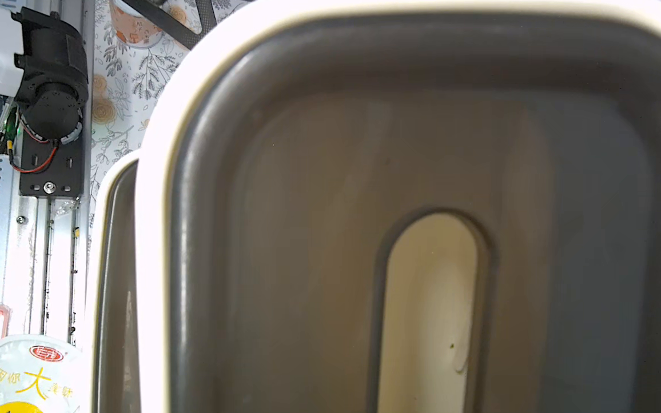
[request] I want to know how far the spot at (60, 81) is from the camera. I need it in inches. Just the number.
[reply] 14.7
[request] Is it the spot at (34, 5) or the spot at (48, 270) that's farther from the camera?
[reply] spot at (34, 5)
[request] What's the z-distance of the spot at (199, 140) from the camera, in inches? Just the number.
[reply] 2.5
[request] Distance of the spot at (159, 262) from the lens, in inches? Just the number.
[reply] 2.5
